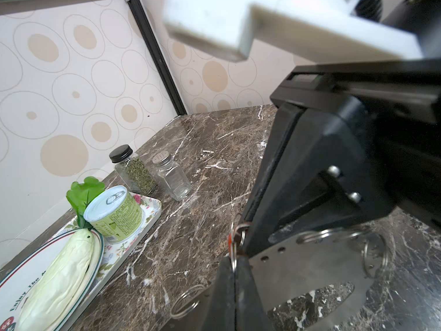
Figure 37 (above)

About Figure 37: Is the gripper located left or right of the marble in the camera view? Left
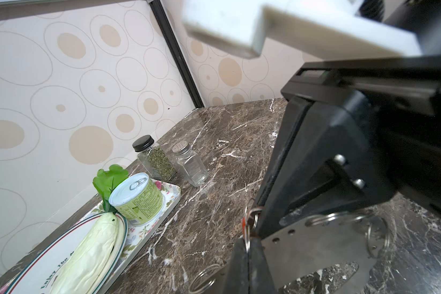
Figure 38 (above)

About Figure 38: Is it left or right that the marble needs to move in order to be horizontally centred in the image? Left
